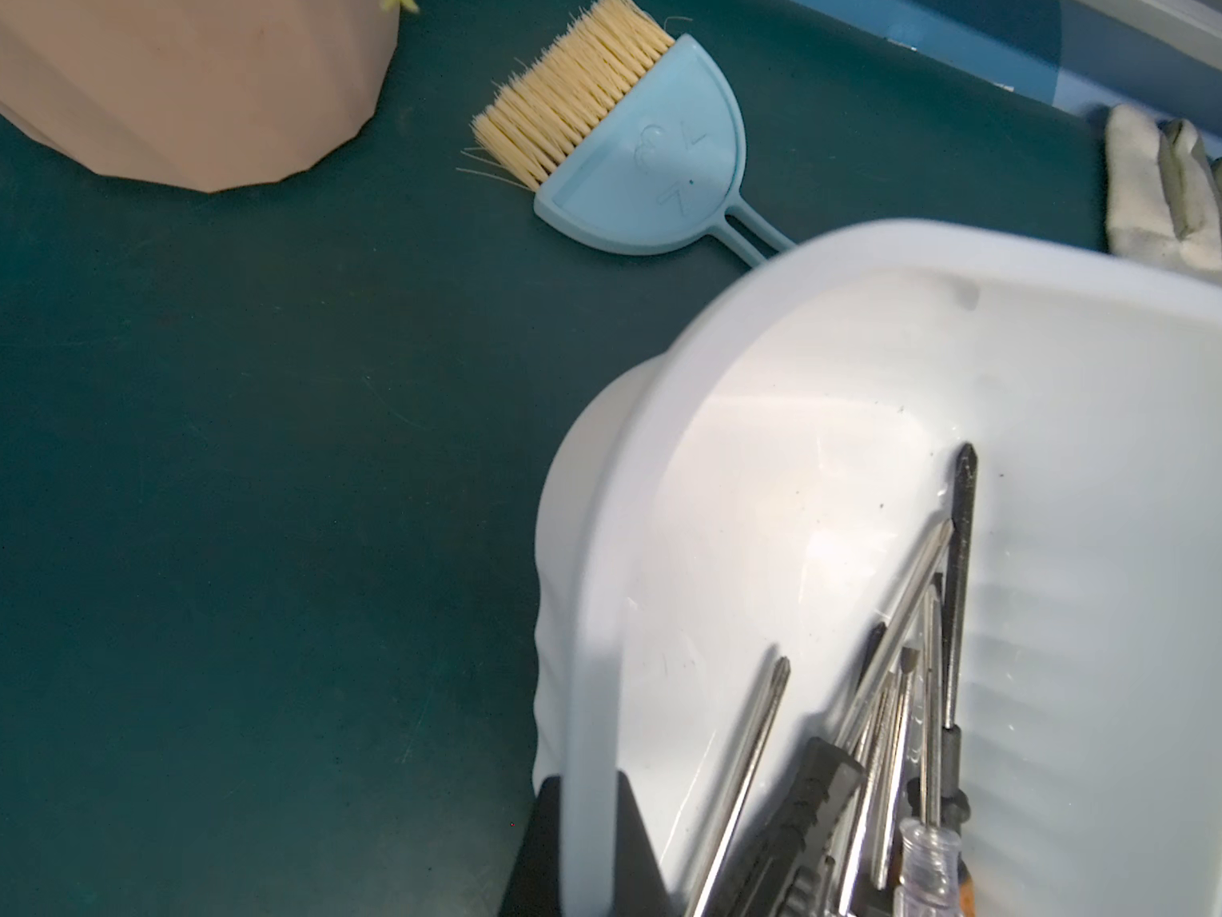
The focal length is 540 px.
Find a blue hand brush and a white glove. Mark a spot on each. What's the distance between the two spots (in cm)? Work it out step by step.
Blue hand brush: at (615, 129), depth ~ 23.0 cm
White glove: at (1217, 225), depth ~ 27.4 cm
Difference across the image ~ 31.0 cm
Depth difference = 27.4 - 23.0 = 4.4 cm
Distance = sqrt(difference across the image**2 + depth difference**2) = sqrt(31.0**2 + 4.4**2) = 31.3 cm
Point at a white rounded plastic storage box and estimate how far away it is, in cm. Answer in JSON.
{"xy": [748, 475], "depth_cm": 15.3}
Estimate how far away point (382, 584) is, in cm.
18.1
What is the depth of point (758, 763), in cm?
16.2
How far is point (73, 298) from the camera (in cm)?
18.1
